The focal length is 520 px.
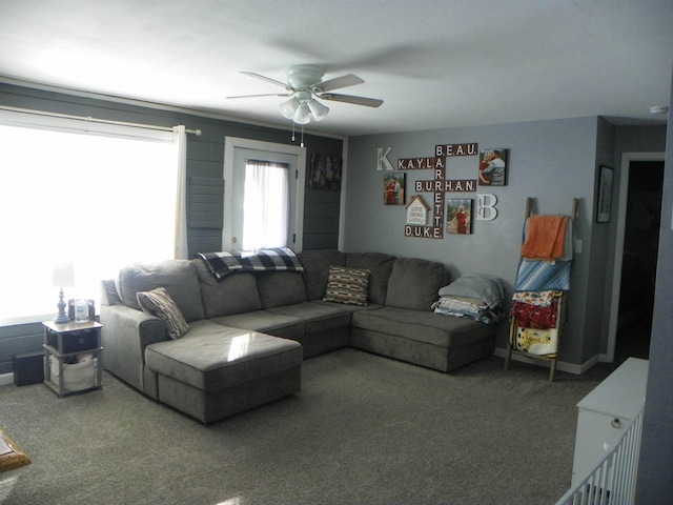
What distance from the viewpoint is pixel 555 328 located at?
4508mm

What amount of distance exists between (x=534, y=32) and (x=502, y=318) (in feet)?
10.6

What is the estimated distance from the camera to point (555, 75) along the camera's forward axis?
324cm

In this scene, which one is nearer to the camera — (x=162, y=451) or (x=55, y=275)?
(x=162, y=451)

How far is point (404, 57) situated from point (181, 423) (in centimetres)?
269

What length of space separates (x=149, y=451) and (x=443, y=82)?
2.99 metres

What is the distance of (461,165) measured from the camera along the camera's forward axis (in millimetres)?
5449

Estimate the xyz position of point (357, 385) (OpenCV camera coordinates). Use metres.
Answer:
(0.17, 1.09, 4.25)

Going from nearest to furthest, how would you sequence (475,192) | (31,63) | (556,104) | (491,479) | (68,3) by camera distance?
(68,3) → (491,479) → (31,63) → (556,104) → (475,192)

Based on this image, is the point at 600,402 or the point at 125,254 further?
the point at 125,254

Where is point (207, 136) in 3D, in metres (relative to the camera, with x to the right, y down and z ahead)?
(-1.26, -1.14, 5.07)

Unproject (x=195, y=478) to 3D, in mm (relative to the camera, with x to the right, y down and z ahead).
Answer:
(-753, 1200, 2754)

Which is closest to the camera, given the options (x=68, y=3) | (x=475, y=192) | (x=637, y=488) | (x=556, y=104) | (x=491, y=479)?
(x=637, y=488)

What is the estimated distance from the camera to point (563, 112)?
4.45 m

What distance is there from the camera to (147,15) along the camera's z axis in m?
2.43

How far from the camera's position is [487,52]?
2803mm

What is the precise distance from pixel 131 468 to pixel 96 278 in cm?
210

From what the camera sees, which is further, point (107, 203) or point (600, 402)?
point (107, 203)

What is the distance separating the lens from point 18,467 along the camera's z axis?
278cm

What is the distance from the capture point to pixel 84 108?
427 centimetres

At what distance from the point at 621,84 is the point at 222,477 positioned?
344 cm

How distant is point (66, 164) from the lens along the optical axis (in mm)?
4203

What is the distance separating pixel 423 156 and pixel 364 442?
11.4 feet
